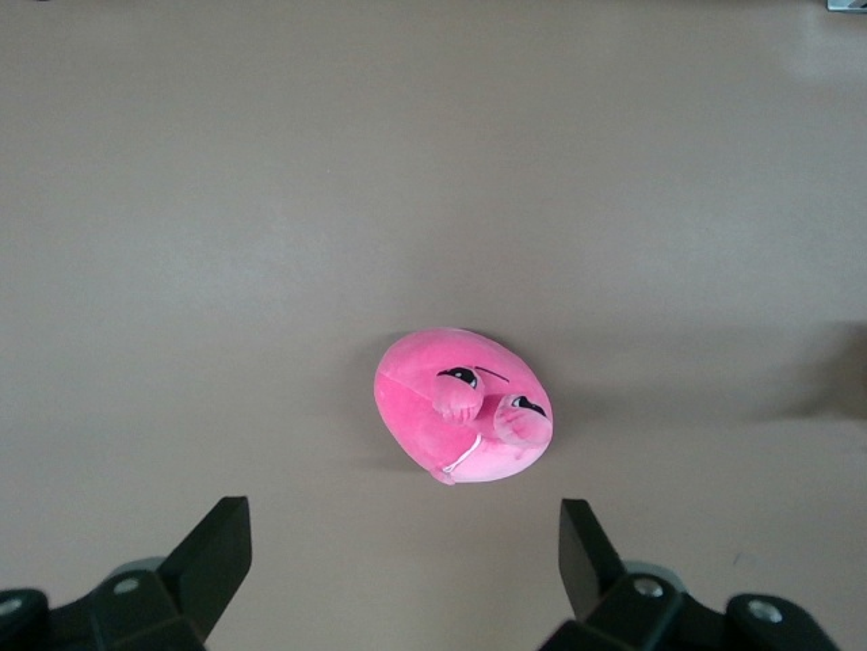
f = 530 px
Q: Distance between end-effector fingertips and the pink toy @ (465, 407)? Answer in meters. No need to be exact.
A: Close to 0.26 meters.
